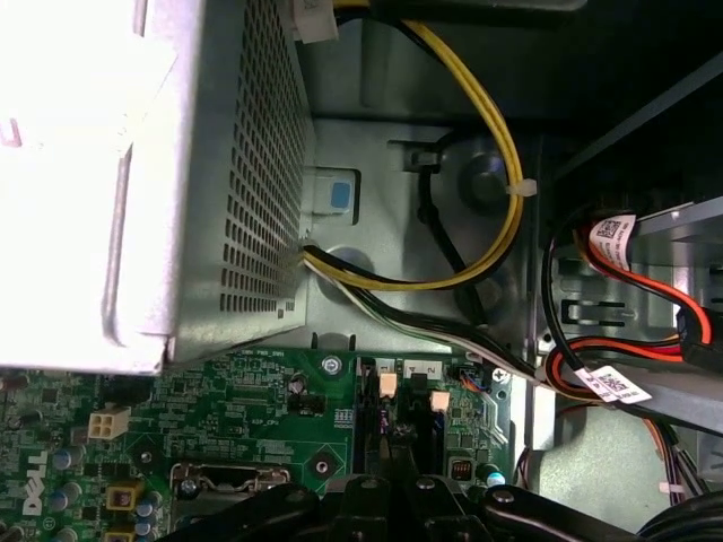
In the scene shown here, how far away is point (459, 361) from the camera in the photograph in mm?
195

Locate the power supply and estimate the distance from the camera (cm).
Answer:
(170, 169), 5.6 cm

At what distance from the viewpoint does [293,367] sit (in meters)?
0.194

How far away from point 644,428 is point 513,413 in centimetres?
6.7

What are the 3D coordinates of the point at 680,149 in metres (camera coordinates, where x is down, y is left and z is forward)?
(-0.036, -0.090, 0.125)

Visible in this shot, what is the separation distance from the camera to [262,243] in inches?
4.12

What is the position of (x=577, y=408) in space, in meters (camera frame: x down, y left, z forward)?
(0.061, -0.102, 0.208)

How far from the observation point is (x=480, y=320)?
7.92 inches

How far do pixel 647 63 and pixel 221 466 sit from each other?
217 mm

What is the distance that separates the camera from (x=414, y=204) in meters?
0.210

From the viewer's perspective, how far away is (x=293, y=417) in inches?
7.56

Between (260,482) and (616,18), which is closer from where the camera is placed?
(616,18)

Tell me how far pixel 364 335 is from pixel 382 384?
0.98 inches

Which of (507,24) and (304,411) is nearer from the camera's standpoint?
(507,24)

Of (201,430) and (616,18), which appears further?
(201,430)

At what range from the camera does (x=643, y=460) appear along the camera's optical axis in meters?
0.210

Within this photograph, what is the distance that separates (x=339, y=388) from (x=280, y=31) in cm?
13.7

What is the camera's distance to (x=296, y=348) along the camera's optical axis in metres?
0.195
